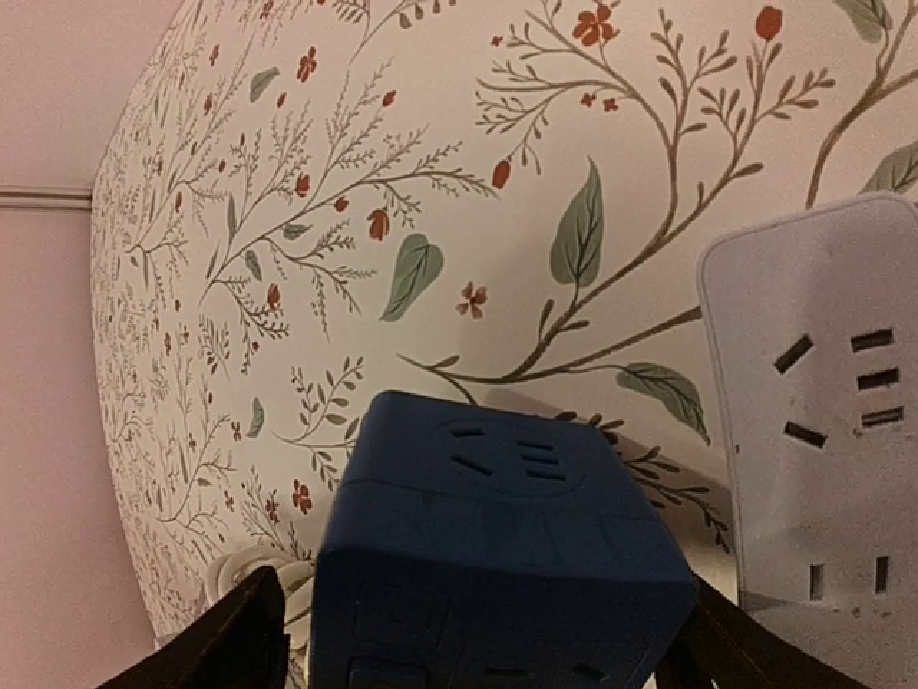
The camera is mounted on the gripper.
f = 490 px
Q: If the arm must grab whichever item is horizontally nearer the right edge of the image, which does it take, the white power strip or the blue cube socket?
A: the white power strip
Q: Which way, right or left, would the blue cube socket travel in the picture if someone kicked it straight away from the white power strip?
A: left
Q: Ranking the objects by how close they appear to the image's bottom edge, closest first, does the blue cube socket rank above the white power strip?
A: yes
